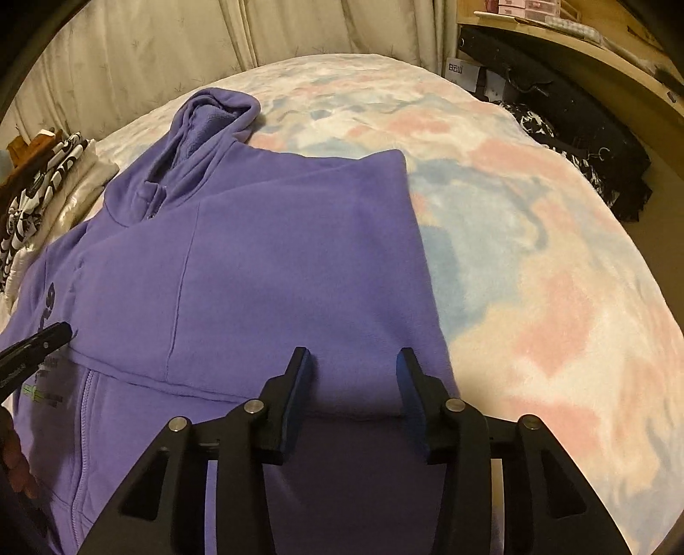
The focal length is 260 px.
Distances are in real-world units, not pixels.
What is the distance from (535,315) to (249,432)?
0.202m

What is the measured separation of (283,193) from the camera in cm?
20.8

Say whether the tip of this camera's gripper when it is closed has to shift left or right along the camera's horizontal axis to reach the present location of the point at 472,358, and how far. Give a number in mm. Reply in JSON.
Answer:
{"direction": "right", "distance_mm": 83}

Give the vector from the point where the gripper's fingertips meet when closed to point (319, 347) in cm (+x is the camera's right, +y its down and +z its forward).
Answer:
(-1.4, -0.5, 0.5)

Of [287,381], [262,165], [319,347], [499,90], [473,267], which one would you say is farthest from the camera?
[499,90]

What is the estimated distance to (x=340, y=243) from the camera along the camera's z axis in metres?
0.178

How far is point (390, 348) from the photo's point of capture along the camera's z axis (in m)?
0.134

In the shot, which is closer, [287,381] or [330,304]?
[287,381]

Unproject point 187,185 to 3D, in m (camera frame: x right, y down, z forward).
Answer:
(-0.205, -0.133, 0.271)

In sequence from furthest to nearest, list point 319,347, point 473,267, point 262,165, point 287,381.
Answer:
point 262,165 > point 473,267 > point 319,347 > point 287,381

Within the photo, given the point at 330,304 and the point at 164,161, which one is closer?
the point at 330,304

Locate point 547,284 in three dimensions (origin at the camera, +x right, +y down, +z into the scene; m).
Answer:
(0.172, -0.003, 0.173)

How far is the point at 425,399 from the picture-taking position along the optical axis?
7.9 centimetres

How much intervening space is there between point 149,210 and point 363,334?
330 millimetres

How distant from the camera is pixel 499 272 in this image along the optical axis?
0.608 feet

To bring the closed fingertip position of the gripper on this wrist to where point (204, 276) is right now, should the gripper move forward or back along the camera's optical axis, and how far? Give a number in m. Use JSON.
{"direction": "forward", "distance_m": 0.037}

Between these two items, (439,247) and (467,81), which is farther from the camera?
(467,81)

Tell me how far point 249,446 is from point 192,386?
93 millimetres

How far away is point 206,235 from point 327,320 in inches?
4.99

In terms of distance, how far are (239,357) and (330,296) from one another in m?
0.064

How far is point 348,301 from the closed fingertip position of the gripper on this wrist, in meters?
0.037

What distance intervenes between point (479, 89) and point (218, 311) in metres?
1.102

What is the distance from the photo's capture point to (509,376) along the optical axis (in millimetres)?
142

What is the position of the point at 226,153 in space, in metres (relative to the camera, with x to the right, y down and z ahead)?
(-0.158, -0.180, 0.286)

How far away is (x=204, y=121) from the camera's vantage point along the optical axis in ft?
1.135

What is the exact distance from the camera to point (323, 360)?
5.06 inches

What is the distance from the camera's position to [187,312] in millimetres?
152
